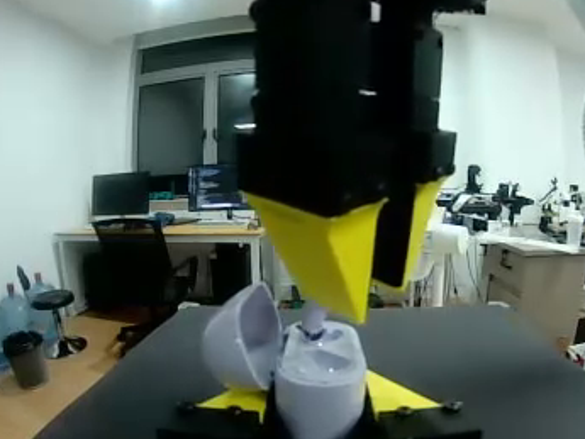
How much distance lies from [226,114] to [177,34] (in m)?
0.94

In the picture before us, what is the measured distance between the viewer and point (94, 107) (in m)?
2.69

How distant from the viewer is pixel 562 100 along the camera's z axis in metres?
2.21

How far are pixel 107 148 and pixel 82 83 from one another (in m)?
0.67

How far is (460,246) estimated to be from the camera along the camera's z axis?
108.4cm

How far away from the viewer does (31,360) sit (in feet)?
4.69

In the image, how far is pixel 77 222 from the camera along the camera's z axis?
2.56 meters

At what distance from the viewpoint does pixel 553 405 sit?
0.942ft

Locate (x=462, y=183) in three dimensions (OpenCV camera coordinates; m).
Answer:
(1.330, -0.296, 2.587)

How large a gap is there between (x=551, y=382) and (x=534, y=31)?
3.14 meters

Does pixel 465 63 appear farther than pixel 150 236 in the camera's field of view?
Yes

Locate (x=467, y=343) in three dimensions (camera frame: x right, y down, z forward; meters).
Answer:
(0.274, 0.194, 0.490)

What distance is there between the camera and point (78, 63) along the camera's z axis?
241.8 centimetres

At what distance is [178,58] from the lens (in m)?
2.99

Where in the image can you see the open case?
[319, 375]

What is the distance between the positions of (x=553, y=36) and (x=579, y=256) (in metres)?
2.27

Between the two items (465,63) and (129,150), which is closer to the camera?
(465,63)

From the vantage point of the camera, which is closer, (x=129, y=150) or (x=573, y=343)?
(x=573, y=343)
